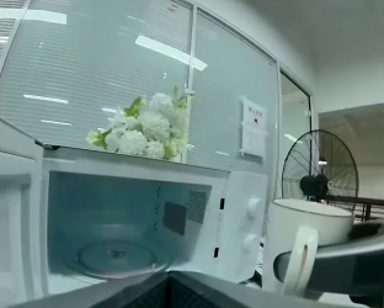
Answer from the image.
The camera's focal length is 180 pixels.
**Depth of point x=34, y=194 from the viewer, in centimetres? No need to be exact.**
16

**Say how far point x=6, y=237 is from point x=190, y=201. (in centimetres) No need to be exact.**
34

**How much further from the camera does point x=190, y=201 appear to be than point x=6, y=237, in centimetres? No need to be exact.**
30

**Order point x=287, y=152 and point x=185, y=228 by distance to the camera: which is closest?**
point x=185, y=228

**does point x=204, y=43 exceed 70 cm in distance from the camera
(Y/N)**
Y

**So how far away from us is point x=313, y=291 in this picture, in centimetres? No need to be exact.**
9

